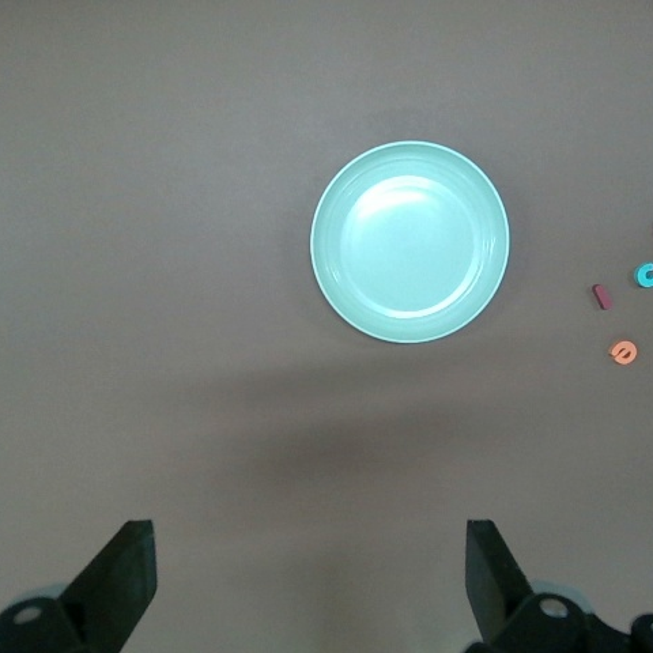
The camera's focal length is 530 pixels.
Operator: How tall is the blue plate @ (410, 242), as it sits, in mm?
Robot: 22
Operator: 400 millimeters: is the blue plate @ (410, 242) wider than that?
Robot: no
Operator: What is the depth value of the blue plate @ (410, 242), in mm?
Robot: 539
